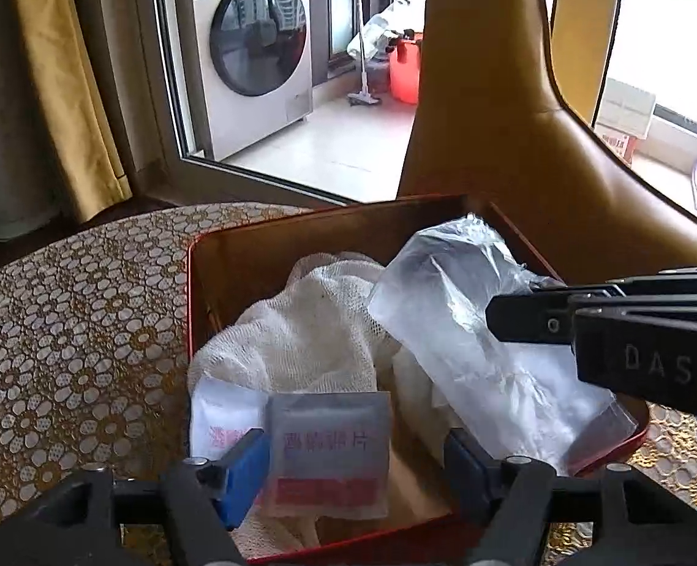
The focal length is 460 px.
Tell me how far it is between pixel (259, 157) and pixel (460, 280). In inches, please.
61.6 in
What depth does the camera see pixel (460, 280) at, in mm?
196 mm
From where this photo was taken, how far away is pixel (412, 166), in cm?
61.1 cm
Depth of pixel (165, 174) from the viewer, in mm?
1362 mm
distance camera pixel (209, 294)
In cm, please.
25.1 cm
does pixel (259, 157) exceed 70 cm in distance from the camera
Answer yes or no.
yes
